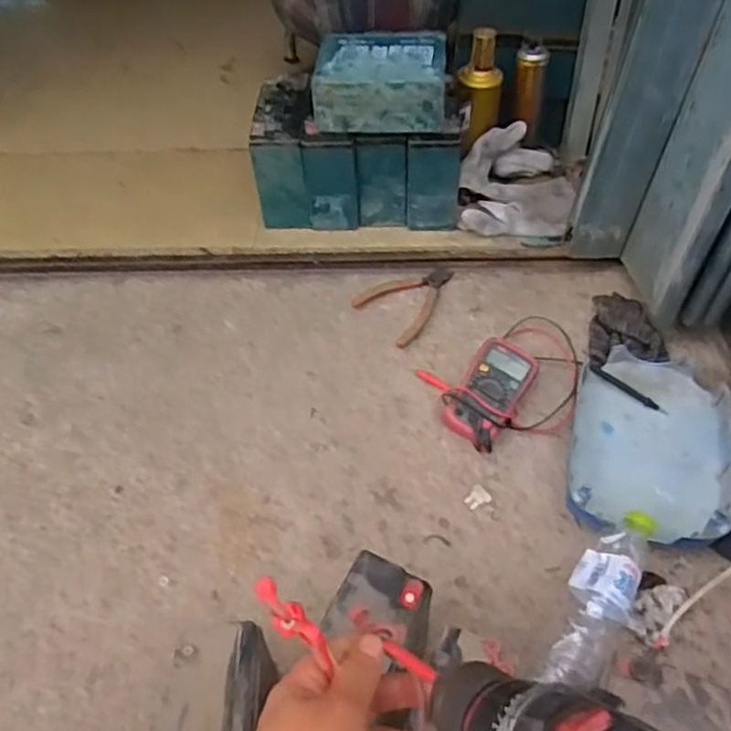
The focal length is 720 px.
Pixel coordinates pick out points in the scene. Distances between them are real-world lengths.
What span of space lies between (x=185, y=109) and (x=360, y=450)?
2.964ft

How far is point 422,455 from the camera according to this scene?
908mm

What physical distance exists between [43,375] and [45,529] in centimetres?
23.7

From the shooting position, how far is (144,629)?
79.5cm

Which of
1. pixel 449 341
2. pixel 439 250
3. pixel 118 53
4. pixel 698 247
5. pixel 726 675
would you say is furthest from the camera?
pixel 118 53

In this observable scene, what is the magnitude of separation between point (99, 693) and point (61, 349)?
48.4 centimetres

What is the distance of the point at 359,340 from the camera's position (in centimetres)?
100.9

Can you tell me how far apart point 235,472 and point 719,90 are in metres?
0.713

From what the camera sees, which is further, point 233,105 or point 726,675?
point 233,105

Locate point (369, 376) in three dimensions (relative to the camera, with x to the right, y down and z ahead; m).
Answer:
(0.006, 0.015, 0.977)

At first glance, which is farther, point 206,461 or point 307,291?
point 307,291

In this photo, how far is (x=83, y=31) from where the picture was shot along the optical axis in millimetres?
1706

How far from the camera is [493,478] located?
88.6 cm

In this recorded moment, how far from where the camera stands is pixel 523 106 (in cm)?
117.2

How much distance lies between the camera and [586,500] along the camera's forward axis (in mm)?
802

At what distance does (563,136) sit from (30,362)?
913 mm

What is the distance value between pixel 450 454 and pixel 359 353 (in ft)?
0.645

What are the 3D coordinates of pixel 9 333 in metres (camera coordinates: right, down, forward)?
(-0.522, -0.046, 1.060)

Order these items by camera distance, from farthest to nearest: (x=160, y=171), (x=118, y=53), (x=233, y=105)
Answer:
(x=118, y=53), (x=233, y=105), (x=160, y=171)

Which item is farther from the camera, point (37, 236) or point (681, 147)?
point (37, 236)

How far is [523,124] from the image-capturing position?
1121mm

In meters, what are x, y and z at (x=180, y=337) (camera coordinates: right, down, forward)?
(-0.264, -0.040, 1.033)

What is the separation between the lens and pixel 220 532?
867 millimetres
